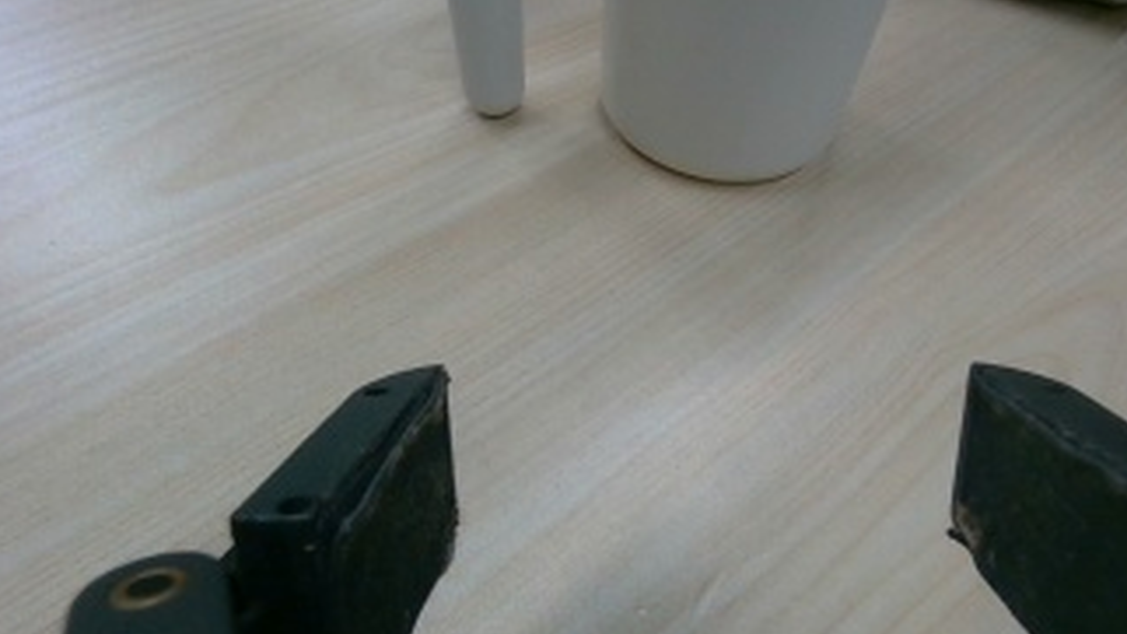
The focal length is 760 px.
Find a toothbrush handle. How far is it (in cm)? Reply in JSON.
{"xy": [484, 85], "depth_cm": 20.6}
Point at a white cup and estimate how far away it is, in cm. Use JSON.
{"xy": [743, 15], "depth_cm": 17.0}
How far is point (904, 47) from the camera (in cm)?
26.3
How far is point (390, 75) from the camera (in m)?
0.23
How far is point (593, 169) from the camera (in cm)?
20.9
